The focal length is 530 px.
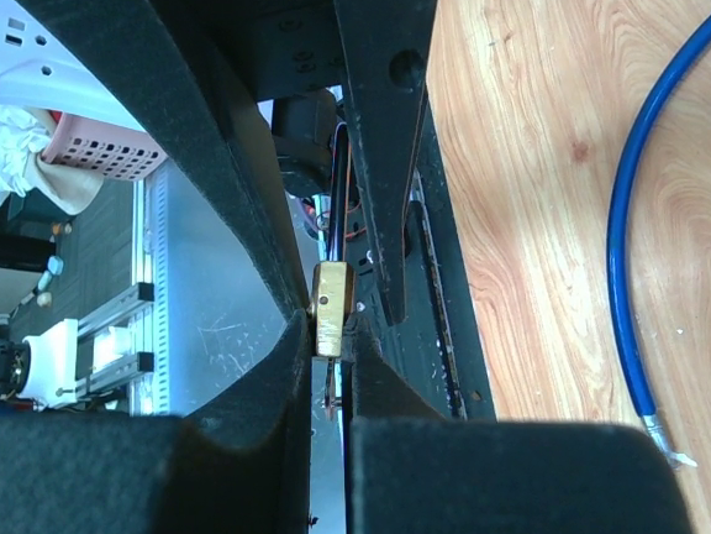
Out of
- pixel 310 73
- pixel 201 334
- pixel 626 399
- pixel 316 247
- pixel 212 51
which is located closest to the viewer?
pixel 212 51

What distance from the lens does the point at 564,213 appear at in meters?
0.392

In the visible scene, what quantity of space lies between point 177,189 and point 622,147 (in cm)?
66.5

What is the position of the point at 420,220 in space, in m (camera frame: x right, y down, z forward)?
(0.060, -0.043, 0.495)

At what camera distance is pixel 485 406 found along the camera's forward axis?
16.69 inches

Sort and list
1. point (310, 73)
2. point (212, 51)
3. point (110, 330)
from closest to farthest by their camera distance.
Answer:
point (212, 51)
point (310, 73)
point (110, 330)

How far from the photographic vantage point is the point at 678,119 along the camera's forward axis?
34.6 cm

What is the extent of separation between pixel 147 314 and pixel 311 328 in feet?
2.540

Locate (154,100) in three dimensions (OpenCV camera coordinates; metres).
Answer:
(-0.041, -0.034, 0.106)

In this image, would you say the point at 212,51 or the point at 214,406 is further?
the point at 212,51

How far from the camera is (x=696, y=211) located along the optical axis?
0.331 metres

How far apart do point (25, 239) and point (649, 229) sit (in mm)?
4576

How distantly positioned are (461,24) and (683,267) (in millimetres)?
295

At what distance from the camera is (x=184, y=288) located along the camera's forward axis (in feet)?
2.528

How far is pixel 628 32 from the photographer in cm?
37.7

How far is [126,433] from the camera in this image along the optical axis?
3.4 centimetres

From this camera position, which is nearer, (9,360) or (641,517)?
(641,517)

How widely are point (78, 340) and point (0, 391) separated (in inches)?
5.78

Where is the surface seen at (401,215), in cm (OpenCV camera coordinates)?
(1.2, -1.3, 13.7)

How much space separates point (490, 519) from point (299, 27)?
0.379ft

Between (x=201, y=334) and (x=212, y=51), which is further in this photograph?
(x=201, y=334)

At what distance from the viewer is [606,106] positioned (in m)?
0.381

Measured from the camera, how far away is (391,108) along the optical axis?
0.117 metres
